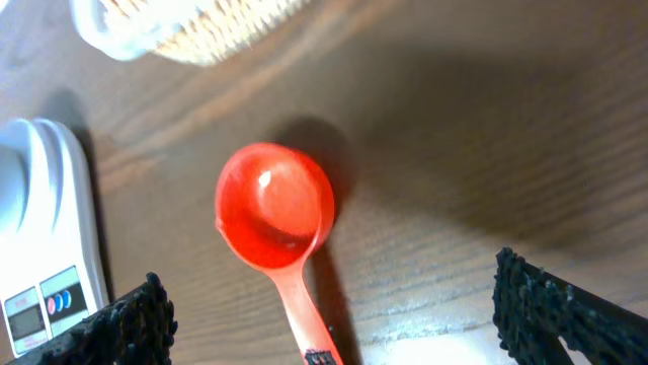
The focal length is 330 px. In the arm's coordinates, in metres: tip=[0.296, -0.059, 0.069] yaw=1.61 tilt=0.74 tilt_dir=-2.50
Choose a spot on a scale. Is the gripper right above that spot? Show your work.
Scale: at (53, 285)
Spot straight below the gripper: (395, 273)
Gap right in the picture: about -0.300 m
Gap up in the picture: about -0.025 m
Picture right, in the arm's axes = (cos(yaw), sin(yaw)) = (cos(1.61), sin(1.61)) = (-0.039, 0.999)
Picture up, in the arm's axes = (-sin(yaw), cos(yaw)) = (-0.999, -0.039)
Move = gap right * picture right + gap up * picture up = -0.300 * (-0.039, 0.999) + (-0.025) * (-0.999, -0.039) = (0.037, -0.299) m
New position = tip + move = (0.296, -0.059) + (0.037, -0.299) = (0.333, -0.358) m
Length of the move = sqrt(0.037^2 + (-0.299)^2) = 0.301 m
Lined up (within 0.02 m)? 0.301 >= 0.02, so no
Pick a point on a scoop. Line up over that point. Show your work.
Scoop: at (275, 206)
Spot straight below the gripper: (395, 273)
Gap right in the picture: about -0.068 m
Gap up in the picture: about 0.036 m
Picture right, in the arm's axes = (cos(yaw), sin(yaw)) = (cos(1.61), sin(1.61)) = (-0.039, 0.999)
Picture up, in the arm's axes = (-sin(yaw), cos(yaw)) = (-0.999, -0.039)
Move = gap right * picture right + gap up * picture up = -0.068 * (-0.039, 0.999) + 0.036 * (-0.999, -0.039) = (-0.033, -0.069) m
New position = tip + move = (0.296, -0.059) + (-0.033, -0.069) = (0.263, -0.128) m
Length of the move = sqrt((-0.033)^2 + (-0.069)^2) = 0.076 m
Lined up before moving (within 0.02 m)? 0.076 >= 0.02, so no
